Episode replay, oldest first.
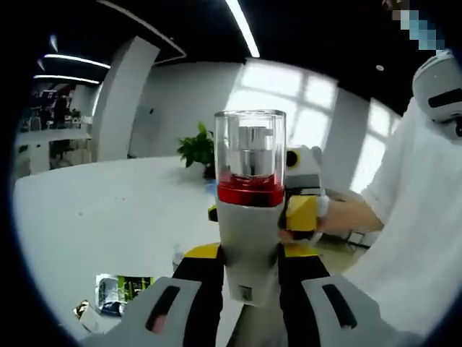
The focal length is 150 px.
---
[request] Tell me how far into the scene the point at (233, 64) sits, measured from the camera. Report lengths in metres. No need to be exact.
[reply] 2.1 meters
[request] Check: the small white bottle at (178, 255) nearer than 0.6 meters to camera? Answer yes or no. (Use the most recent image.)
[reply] Yes
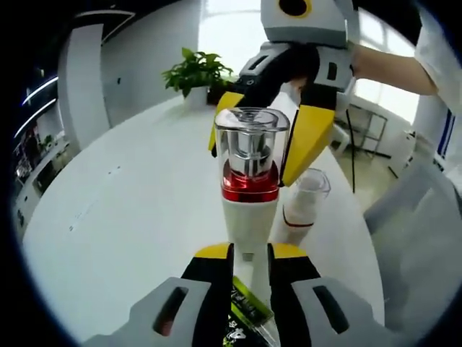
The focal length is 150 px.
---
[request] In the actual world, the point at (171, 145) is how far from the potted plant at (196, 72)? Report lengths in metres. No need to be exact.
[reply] 0.5 meters
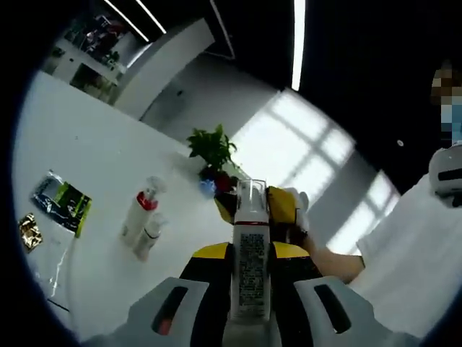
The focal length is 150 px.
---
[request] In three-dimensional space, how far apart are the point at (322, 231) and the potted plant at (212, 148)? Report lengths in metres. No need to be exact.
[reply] 2.1 meters
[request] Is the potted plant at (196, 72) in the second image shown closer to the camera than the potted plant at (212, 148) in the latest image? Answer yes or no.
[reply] Yes
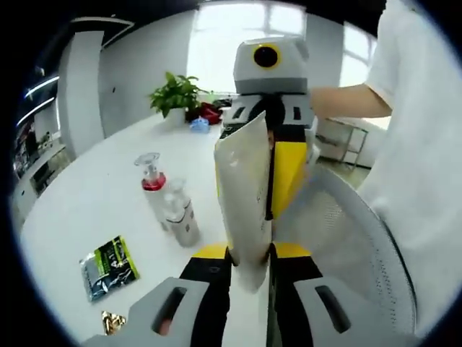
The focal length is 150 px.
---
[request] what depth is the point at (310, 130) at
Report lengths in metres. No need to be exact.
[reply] 0.1 meters
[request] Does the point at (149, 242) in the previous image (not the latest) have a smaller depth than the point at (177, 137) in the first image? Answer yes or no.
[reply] Yes
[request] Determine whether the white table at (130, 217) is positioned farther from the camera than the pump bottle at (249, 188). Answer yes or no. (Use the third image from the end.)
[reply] Yes
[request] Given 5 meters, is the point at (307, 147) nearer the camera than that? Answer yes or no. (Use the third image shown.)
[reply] Yes
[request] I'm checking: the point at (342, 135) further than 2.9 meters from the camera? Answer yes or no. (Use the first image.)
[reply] No
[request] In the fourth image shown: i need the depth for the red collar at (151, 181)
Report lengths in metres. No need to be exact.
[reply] 0.2 meters
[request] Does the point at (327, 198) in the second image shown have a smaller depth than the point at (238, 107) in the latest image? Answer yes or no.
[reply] No
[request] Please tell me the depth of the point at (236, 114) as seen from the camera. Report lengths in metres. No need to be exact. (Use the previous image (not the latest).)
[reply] 2.5 meters
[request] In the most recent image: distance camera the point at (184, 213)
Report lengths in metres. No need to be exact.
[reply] 0.2 meters
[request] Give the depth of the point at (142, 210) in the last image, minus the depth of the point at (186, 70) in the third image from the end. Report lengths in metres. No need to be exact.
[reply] -0.3 meters
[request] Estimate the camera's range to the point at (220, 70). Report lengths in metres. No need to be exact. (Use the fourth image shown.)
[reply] 1.8 meters
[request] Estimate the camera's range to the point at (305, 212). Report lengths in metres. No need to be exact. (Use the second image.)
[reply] 0.1 meters
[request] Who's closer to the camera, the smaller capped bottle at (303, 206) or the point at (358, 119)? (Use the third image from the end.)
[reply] The smaller capped bottle at (303, 206)
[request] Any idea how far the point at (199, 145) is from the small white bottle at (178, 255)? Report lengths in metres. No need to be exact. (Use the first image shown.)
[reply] 0.9 meters
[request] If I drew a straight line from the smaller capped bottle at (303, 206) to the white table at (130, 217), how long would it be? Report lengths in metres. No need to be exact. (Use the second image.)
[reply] 0.3 meters
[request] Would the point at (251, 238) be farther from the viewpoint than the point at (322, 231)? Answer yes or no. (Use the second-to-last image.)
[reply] No
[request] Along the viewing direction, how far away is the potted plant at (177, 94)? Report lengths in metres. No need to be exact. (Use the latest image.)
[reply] 0.8 meters
